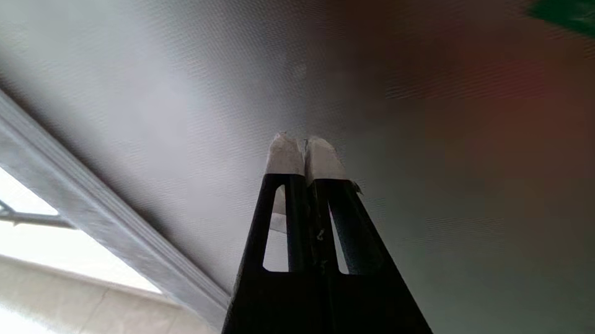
From the viewpoint of this shot, is the surface at column 141, row 321 under 100 cm away?
A. No
B. Yes
Answer:
A. No
From the viewpoint of this shot, is the surface at column 5, row 213 under 500 cm away?
A. No
B. Yes
Answer:
B. Yes
From the viewpoint of this shot, is the surface at column 72, row 318 under 85 cm away?
A. No
B. Yes
Answer:
A. No
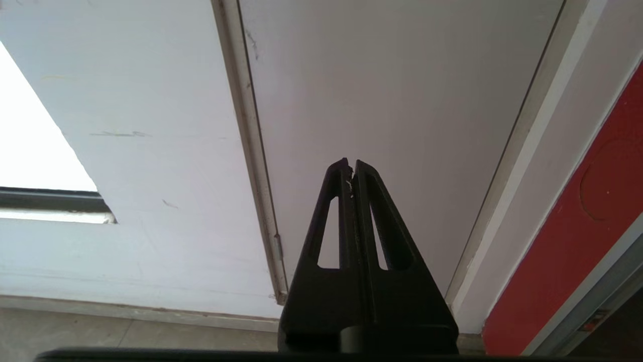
From the viewpoint of this shot, is the pale floor strip @ column 125, row 334 under 300 cm away?
A. No
B. Yes
Answer:
B. Yes
From the viewpoint of this shot, is the surface at column 309, row 27 under 25 cm away?
A. Yes
B. No
Answer:
B. No
From the viewpoint of this shot, is the surface at column 131, row 93 under 35 cm away?
A. No
B. Yes
Answer:
A. No
